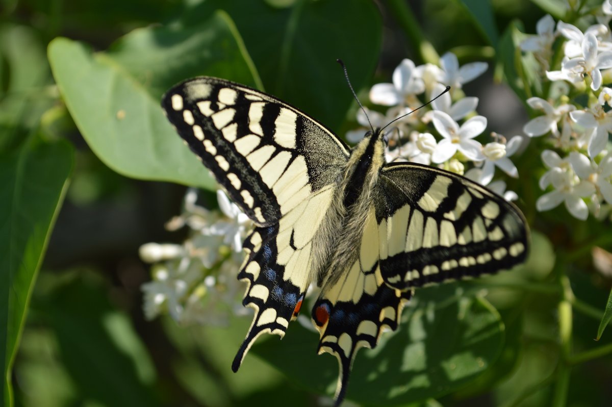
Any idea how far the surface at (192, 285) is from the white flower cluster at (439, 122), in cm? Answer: 6.5
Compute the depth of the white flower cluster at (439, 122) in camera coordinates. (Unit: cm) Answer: 18.4
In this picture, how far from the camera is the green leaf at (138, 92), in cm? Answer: 20.7
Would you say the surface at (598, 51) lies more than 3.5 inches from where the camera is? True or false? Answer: true
